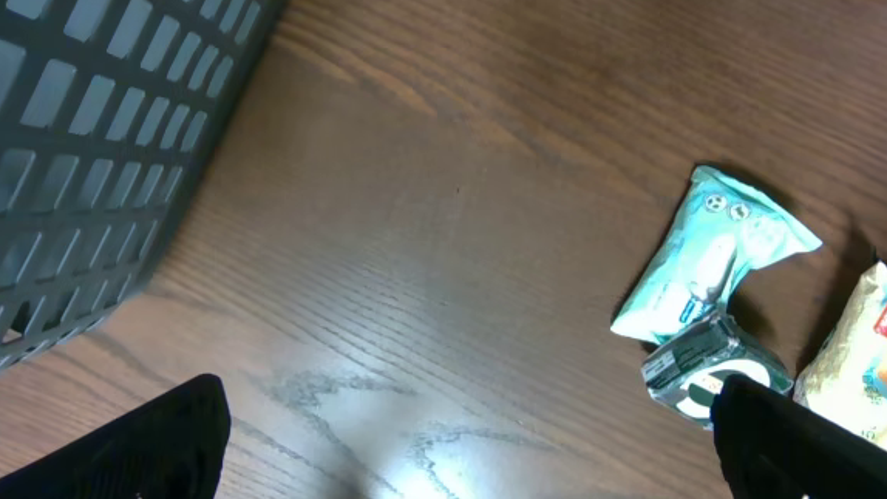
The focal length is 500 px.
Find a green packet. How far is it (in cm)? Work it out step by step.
Pixel: (714, 351)
Edge pixels: (667, 406), (760, 345)
Apparent span = √((760 - 667)² + (406 - 345)²) = 111 px
Physical span ≈ 6.8 cm
Distance = focal length × physical span / apparent span = 500 × 6.8 / 111 = 30.6 cm
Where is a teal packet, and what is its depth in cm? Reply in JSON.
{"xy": [734, 234], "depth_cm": 31.0}
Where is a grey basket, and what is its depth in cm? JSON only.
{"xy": [116, 33], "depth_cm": 20.0}
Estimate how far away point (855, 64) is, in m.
0.332
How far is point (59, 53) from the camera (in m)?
0.177
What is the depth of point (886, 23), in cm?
33.1
